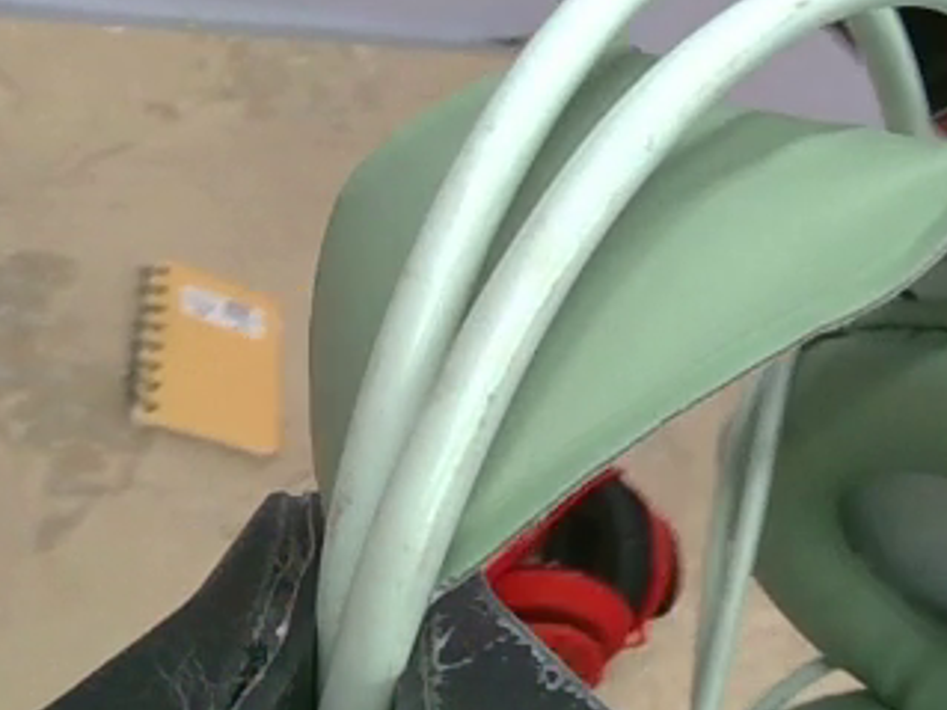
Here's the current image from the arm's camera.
1. If a robot misplaced the red headset onto the yellow spiral notebook's location, which direction in the image fixes it, right or left?
Right
2. Which side, right or left, should the arm veer to deliberately nudge the yellow spiral notebook?
Left
